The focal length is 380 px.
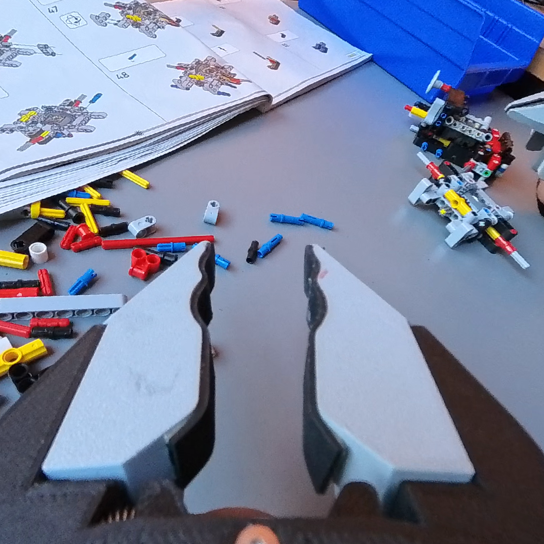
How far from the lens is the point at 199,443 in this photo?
7.2 cm

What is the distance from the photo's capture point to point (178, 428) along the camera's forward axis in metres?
0.068

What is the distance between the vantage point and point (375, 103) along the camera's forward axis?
44.9cm

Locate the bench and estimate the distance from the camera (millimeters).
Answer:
[298, 143], 340 millimeters

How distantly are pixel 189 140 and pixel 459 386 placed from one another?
260 mm

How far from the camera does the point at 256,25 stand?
1.558 feet

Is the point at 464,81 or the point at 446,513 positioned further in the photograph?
the point at 464,81

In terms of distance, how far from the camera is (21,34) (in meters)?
0.294

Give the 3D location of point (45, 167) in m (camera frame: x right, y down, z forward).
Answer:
(-0.131, -0.059, 0.219)

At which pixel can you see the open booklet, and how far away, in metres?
(51, 83), 0.274 metres

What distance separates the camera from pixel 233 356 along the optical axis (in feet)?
0.626

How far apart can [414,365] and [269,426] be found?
0.109m

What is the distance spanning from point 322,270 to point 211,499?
10.4 centimetres

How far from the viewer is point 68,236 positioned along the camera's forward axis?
0.656ft

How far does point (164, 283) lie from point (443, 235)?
0.273 metres

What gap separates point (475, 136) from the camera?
392 millimetres

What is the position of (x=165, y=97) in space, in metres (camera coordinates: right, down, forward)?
(-0.083, -0.135, 0.302)
